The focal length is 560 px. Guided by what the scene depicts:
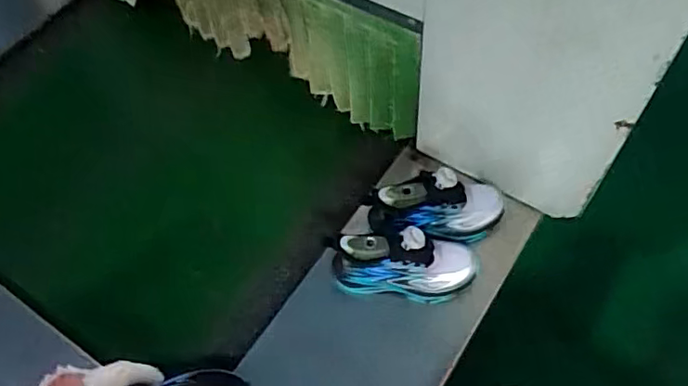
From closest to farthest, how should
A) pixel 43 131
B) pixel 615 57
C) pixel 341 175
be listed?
pixel 615 57 < pixel 341 175 < pixel 43 131

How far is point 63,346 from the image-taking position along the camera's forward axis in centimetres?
78.5

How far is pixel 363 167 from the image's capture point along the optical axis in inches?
38.23

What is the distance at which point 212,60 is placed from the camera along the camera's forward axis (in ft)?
3.439

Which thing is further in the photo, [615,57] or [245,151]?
[245,151]

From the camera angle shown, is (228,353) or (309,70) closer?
(228,353)

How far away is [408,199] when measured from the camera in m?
0.756

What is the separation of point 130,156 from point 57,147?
0.146 m

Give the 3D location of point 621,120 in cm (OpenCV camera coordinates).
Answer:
(30.5, -8.0, 61.0)

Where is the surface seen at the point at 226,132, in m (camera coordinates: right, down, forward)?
(-0.229, -0.118, 1.094)

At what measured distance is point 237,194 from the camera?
1.123 meters

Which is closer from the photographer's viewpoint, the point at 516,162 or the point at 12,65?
the point at 516,162

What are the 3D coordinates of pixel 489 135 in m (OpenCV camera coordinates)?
(0.202, -0.080, 0.774)

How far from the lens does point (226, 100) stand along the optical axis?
3.501 ft

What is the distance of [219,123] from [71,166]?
321 millimetres

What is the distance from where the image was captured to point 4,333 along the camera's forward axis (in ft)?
2.492

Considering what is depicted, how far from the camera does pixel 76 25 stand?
1.186m

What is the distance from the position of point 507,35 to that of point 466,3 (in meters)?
0.058

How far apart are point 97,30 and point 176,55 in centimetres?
21.2

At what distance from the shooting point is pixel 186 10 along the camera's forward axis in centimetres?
101.8

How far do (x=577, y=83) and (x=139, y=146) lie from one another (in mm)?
869

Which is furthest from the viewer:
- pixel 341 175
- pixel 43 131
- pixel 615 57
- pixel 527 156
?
pixel 43 131

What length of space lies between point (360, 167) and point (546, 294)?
1.434ft
